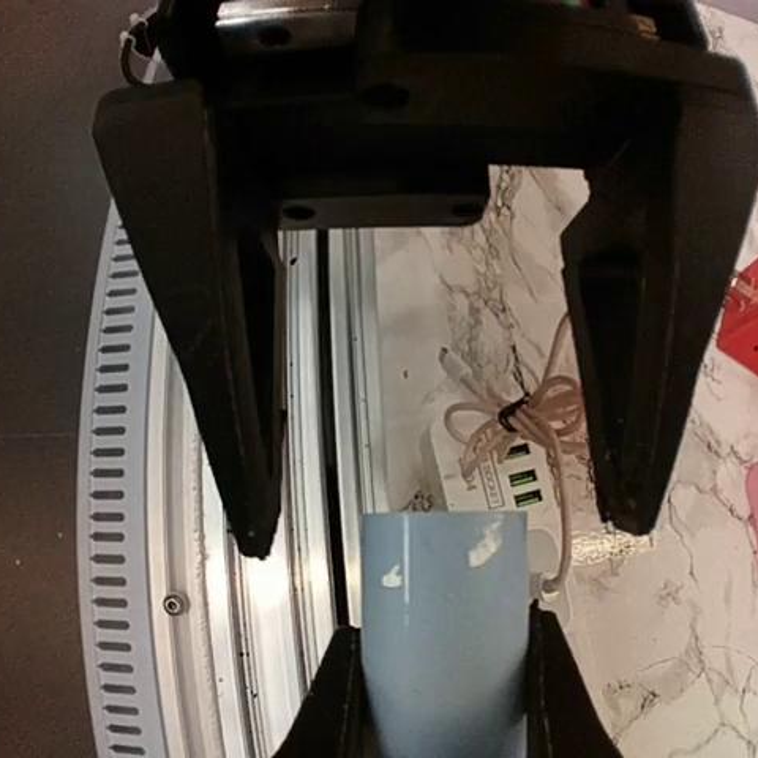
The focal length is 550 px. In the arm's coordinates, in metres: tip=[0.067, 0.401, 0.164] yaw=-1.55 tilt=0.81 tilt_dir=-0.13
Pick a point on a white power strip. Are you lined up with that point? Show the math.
White power strip: at (517, 482)
Spot straight below the gripper: (427, 652)
Gap right in the picture ≈ 0.061 m
Gap up in the picture ≈ 0.052 m
Picture right, in the arm's axes = (cos(yaw), sin(yaw)) = (cos(-1.55), sin(-1.55)) = (0.021, -1.000)
Picture up, in the arm's axes = (-sin(yaw), cos(yaw)) = (1.000, 0.021)
Move = gap right × picture right + gap up × picture up = 0.061 × (0.021, -1.000) + 0.052 × (1.000, 0.021) = (0.053, -0.060) m
Goal = tip + move = (0.067, 0.401) + (0.053, -0.060) = (0.120, 0.341) m
Distance to move = √(0.053² + (-0.060)²) = 0.080 m
Lined up (within 0.02 m)? 0.080 ≥ 0.02, so no
